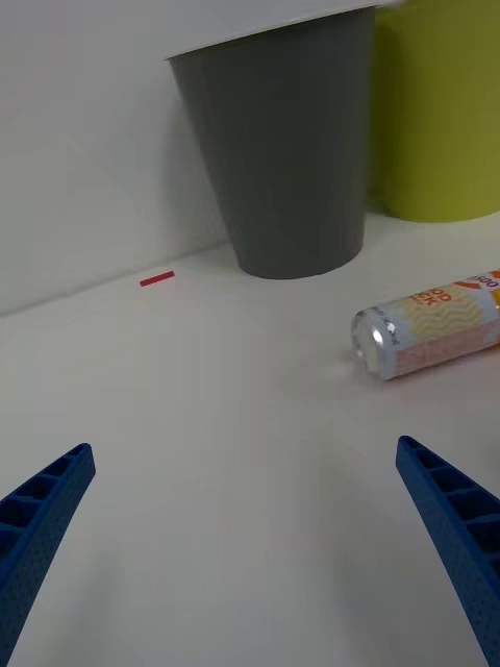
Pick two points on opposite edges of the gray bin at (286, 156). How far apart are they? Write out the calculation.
True span ≈ 23.1 cm
Opposite edges: (270, 29), (335, 268)
Apparent span = √((335 − 270)² + (268 − 29)²) = 248 px
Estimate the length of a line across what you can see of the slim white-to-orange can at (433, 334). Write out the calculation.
True span ≈ 5.0 cm
Opposite edges: (421, 293), (442, 362)
Apparent span = √((442 − 421)² + (362 − 293)²) = 72 px
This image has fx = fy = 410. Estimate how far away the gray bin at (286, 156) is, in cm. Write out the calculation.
Distance from the camera = focal length × true span ÷ apparent span = 410 × 23.1 ÷ 248 = 38.2 cm
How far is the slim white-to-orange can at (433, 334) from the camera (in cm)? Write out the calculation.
Distance from the camera = focal length × true span ÷ apparent span = 410 × 5.0 ÷ 72 = 28.5 cm
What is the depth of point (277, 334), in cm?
37.8
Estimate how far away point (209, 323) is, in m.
0.418
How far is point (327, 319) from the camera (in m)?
0.381
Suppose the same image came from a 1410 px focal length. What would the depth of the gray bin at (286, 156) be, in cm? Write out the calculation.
Distance from the camera = focal length × true span ÷ apparent span = 1410 × 23.1 ÷ 248 = 131.3 cm
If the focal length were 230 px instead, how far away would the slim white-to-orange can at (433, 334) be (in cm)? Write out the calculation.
Distance from the camera = focal length × true span ÷ apparent span = 230 × 5.0 ÷ 72 = 16.0 cm
